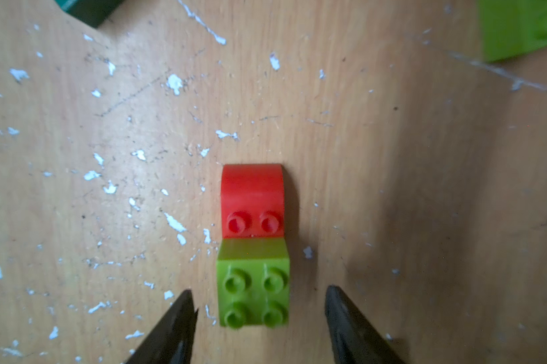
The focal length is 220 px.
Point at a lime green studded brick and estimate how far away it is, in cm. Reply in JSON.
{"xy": [252, 261], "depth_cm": 9.4}
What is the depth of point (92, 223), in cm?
13.0
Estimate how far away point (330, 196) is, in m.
0.128
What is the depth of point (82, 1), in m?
0.093
